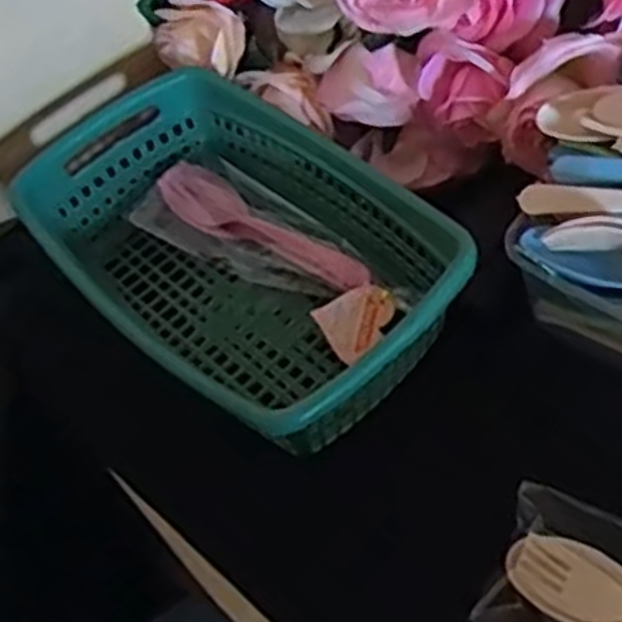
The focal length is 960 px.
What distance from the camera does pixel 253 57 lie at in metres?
0.602

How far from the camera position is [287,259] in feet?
1.745

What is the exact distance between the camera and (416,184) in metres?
0.565

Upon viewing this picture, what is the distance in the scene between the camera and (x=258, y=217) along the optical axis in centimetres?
58.6

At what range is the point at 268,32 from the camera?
608 millimetres

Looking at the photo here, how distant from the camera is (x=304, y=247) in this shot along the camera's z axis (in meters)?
0.548

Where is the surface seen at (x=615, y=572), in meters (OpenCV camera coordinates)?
(0.131, 0.111, 0.419)

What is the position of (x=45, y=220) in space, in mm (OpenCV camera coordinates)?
(-148, -53, 560)

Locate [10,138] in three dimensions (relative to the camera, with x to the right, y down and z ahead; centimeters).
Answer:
(-17.9, -10.5, 59.1)

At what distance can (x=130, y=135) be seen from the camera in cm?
58.2

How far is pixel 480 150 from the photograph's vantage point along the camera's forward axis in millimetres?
558

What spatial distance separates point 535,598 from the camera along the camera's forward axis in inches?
16.53

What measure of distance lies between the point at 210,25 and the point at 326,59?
79 millimetres

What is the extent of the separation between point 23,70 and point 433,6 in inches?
14.80
